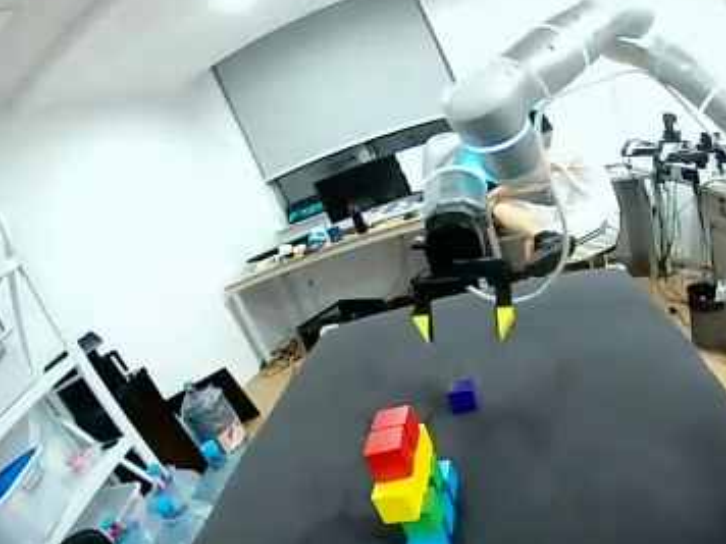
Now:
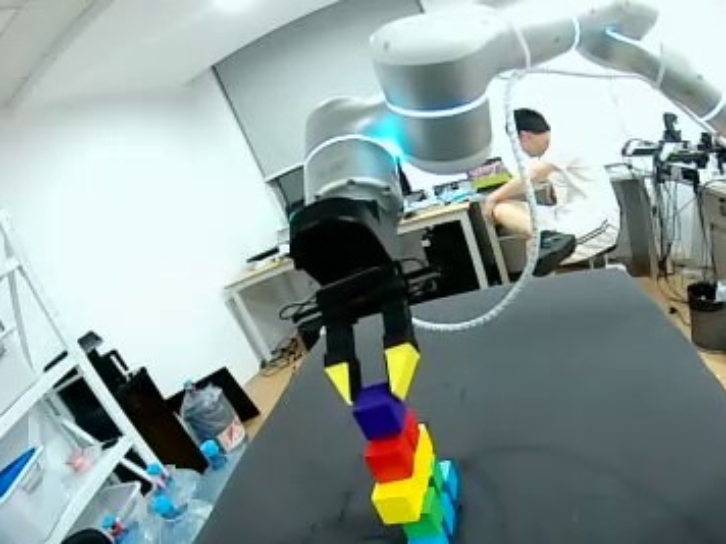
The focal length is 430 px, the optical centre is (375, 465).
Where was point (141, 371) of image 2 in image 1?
[141, 372]
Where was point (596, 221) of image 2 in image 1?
[596, 221]
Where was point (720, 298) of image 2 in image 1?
[720, 298]
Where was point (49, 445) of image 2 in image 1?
[50, 445]
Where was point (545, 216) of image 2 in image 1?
[547, 217]
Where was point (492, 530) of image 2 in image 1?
[492, 530]
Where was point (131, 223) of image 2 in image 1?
[131, 223]
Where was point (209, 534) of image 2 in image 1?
[209, 535]
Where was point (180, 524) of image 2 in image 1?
[180, 525]
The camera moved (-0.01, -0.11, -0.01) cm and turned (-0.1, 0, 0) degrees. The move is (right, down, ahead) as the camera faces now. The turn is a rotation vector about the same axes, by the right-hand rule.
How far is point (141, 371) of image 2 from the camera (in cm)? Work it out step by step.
Match in image 1: (141, 372)
Lens distortion: too large to triangulate
Depth by eye ≈ 178.9 cm
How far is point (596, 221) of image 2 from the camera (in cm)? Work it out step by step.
Match in image 1: (596, 221)
Lens distortion: too large to triangulate
Depth by eye ≈ 170.1 cm
